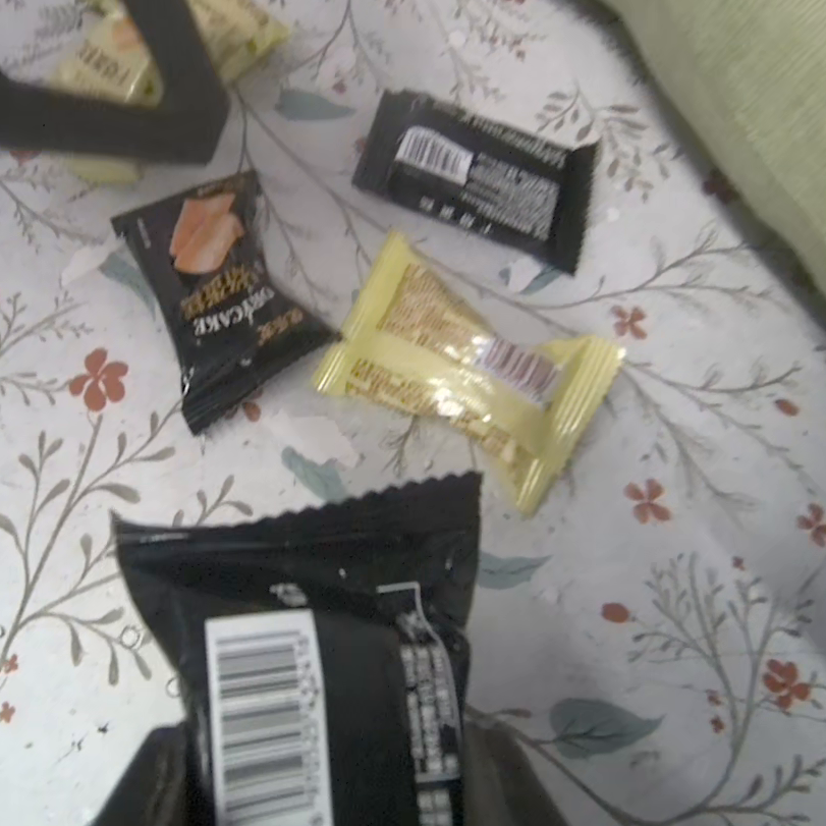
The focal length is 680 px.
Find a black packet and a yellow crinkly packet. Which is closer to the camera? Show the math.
Black packet: at (447, 163), depth ≈ 25.0 cm
Yellow crinkly packet: at (420, 354), depth ≈ 20.6 cm
Comparison: 20.6 < 25.0
Closer: yellow crinkly packet
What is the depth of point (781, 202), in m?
0.211
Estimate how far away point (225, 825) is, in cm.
8.0
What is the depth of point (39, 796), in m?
0.173
